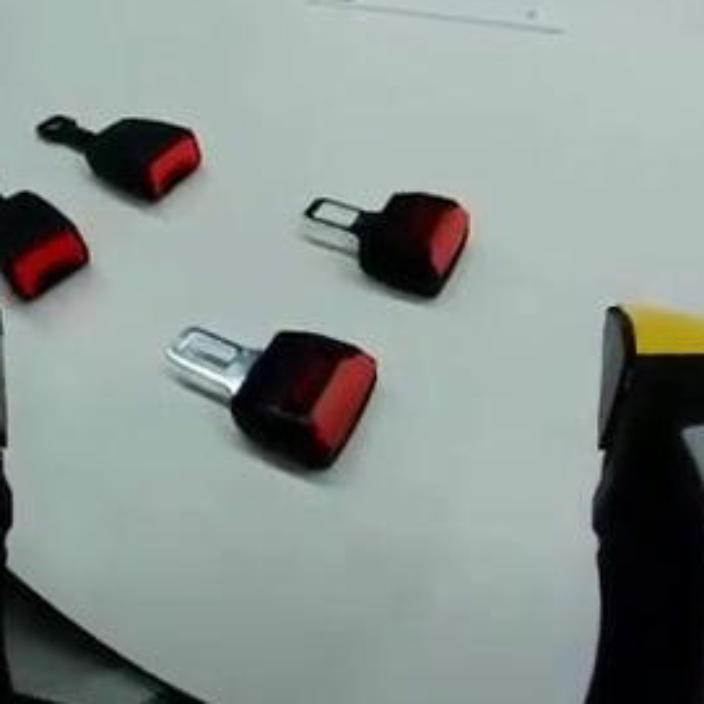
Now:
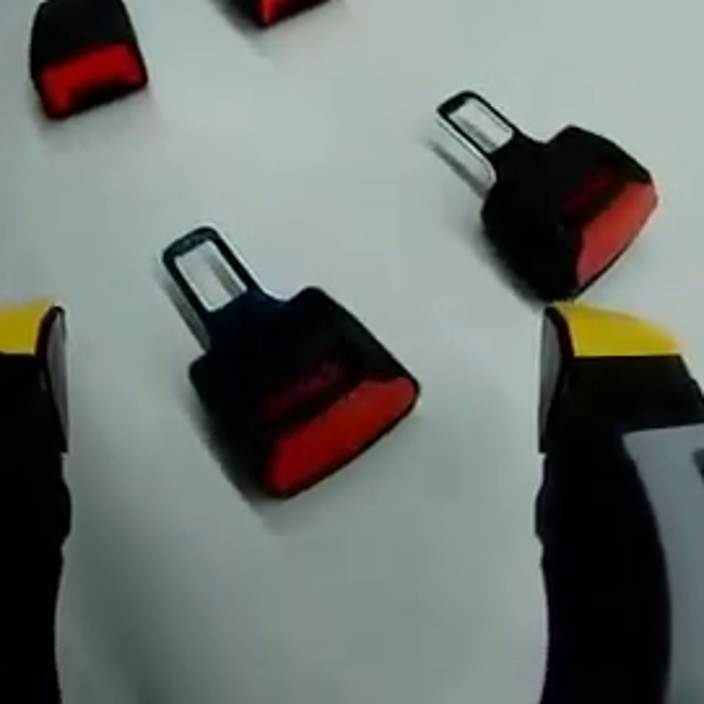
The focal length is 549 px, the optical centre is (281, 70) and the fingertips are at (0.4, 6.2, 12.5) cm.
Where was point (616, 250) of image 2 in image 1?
[455, 251]
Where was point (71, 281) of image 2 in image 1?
[103, 401]
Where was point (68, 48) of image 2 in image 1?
[28, 242]
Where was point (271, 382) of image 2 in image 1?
[289, 383]
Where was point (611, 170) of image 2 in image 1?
[432, 205]
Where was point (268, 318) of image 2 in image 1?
[264, 353]
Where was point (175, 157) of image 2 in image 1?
[135, 299]
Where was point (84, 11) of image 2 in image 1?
[20, 216]
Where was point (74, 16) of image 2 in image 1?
[15, 221]
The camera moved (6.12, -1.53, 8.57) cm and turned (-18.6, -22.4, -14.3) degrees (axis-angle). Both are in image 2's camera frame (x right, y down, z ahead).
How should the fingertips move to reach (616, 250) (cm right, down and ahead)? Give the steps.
Same point in image 1: (455, 251)
Lens distortion: too large to triangulate
Depth by eye ~ 14.4 cm
Right of the camera ~ 10.6 cm
Down from the camera ~ 5.7 cm
From the fingertips = (right, down, depth) - fingertips = (10.6, 5.7, 14.4) - (0.4, 6.2, 12.5) = (10.2, -0.5, 1.9) cm
Between the fingers? no
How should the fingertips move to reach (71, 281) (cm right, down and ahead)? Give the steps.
Same point in image 1: (103, 401)
Lens distortion: too large to triangulate
Depth by eye ~ 17.8 cm
Right of the camera ~ -7.6 cm
Down from the camera ~ 7.7 cm
From the fingertips = (right, down, depth) - fingertips = (-7.6, 7.7, 17.8) - (0.4, 6.2, 12.5) = (-8.0, 1.5, 5.3) cm
Between the fingers? no
